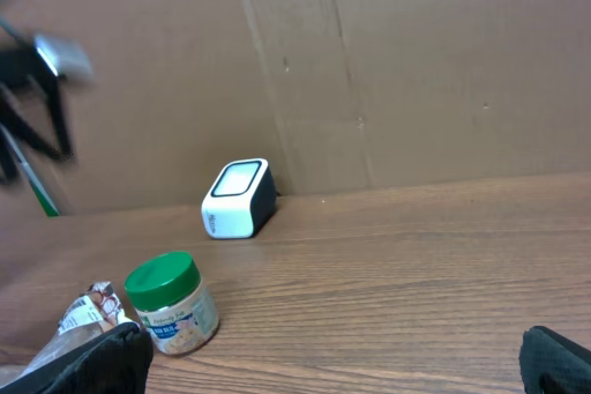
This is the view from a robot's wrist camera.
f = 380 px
Okay, so there's the green-lidded jar. Is the white barcode scanner farther from the camera than that, or closer? Answer: farther
Is the white barcode scanner narrow enough to fit between gripper fingers opened all the way to 200mm? Return a boolean. Answer: True
Does the green-lidded jar have to shift right or left so it's in the horizontal middle of the photo? Answer: right
In this photo, which way must the green-lidded jar travel vertically to reach the white barcode scanner: up or down? Answer: up
